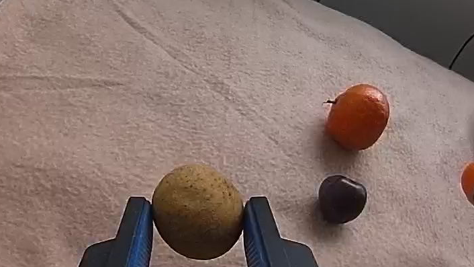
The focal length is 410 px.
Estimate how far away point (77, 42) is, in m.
0.23
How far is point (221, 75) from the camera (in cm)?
24.8
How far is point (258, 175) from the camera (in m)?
0.20
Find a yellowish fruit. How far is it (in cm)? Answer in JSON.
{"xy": [197, 203], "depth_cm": 11.1}
